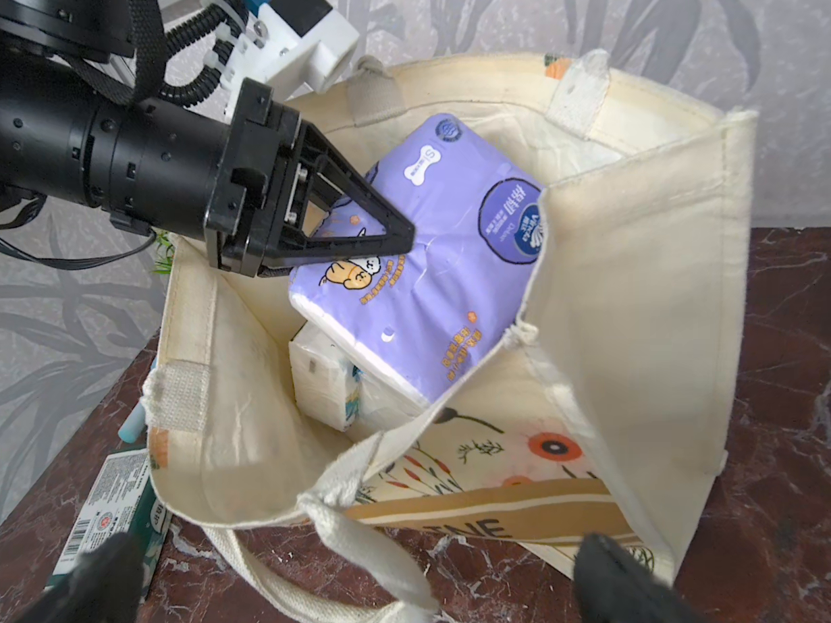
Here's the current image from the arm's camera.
How far does the lilac tissue pack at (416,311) sit to either side of the jaws? 0.031 m right.
If the end effector travels 0.19 m straight along where it's pointed, does it stop short of the lilac tissue pack? Yes or no? No.
